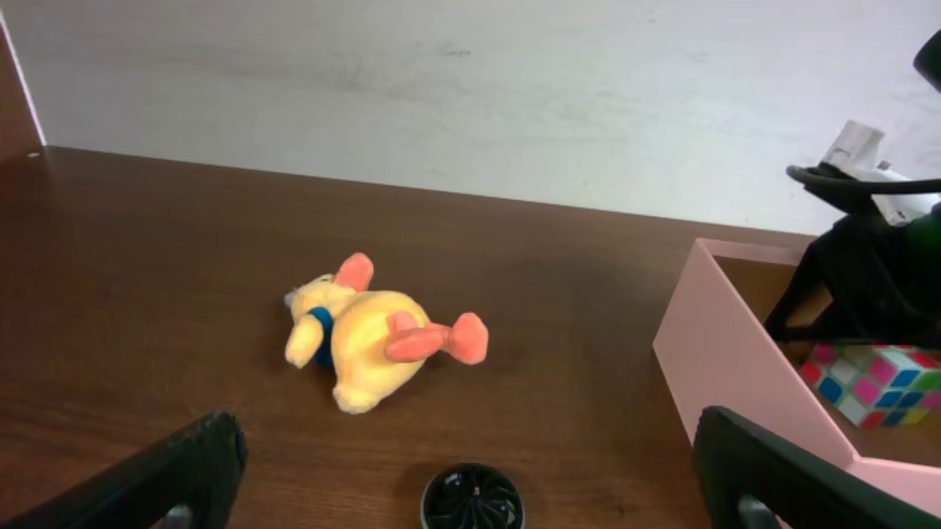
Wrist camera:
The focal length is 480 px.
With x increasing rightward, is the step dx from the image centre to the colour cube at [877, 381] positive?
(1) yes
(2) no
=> (1) yes
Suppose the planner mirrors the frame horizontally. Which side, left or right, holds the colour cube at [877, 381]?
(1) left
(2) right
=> (1) left
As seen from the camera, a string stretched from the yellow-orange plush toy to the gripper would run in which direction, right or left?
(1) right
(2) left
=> (1) right
